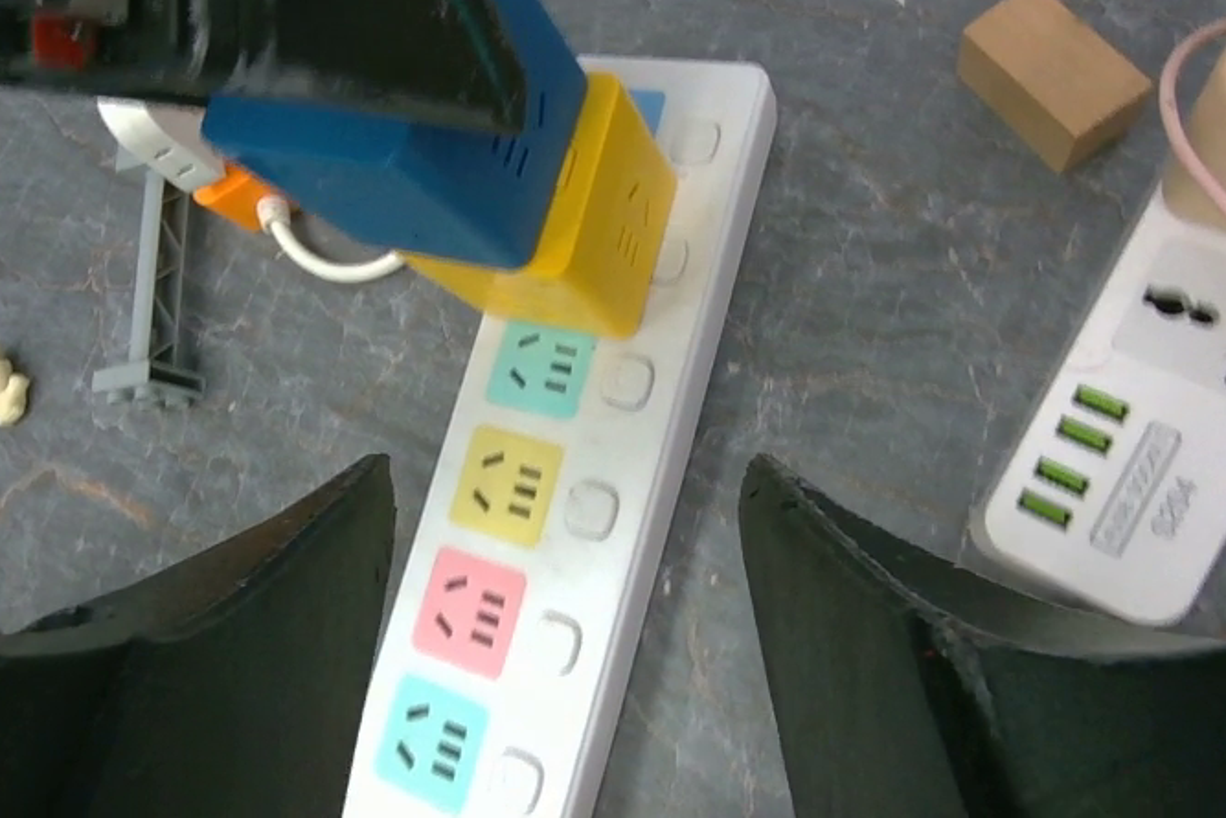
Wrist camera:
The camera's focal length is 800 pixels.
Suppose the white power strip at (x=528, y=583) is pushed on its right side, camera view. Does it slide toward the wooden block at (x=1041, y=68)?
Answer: No
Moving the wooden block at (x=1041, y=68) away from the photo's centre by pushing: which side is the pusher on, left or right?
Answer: Left
